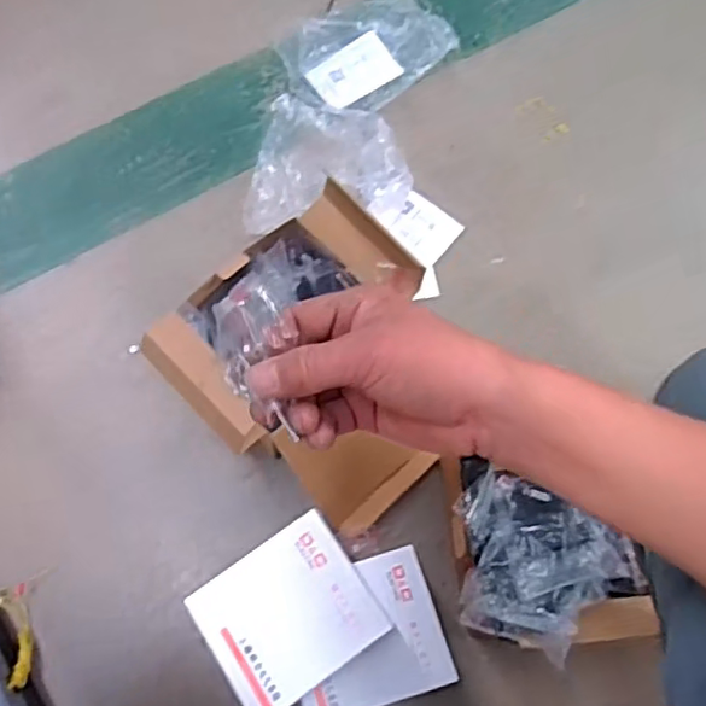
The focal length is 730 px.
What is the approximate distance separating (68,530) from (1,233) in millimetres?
354

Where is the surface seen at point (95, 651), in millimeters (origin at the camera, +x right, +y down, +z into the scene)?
(-249, 288, 704)

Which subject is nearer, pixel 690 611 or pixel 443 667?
pixel 690 611

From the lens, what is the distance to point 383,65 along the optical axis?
2.943 feet

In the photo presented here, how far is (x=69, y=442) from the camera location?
30.20 inches

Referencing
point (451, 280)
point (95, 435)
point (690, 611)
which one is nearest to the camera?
point (690, 611)

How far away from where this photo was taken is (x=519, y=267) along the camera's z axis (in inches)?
33.77

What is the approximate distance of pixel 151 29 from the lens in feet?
3.133

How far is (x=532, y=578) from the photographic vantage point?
62.1cm

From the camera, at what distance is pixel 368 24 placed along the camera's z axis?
0.916 meters

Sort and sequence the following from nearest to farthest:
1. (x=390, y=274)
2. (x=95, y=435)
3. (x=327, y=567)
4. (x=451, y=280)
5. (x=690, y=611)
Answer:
1. (x=690, y=611)
2. (x=327, y=567)
3. (x=390, y=274)
4. (x=95, y=435)
5. (x=451, y=280)

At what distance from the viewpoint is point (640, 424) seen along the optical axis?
13.97 inches

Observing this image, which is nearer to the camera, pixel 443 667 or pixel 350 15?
pixel 443 667

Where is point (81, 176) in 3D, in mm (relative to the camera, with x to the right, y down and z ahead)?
(-326, -211, 847)

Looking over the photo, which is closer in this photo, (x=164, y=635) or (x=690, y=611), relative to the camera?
(x=690, y=611)

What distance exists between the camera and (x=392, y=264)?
0.683m

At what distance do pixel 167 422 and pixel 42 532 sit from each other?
0.166 metres

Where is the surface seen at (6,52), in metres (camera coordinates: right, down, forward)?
(-0.459, -0.399, 0.923)

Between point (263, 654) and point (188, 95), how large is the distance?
2.163 ft

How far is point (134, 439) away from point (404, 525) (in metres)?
0.298

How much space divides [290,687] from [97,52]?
809 mm

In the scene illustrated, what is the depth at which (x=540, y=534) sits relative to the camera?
64.3cm

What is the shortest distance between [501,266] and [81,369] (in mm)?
489
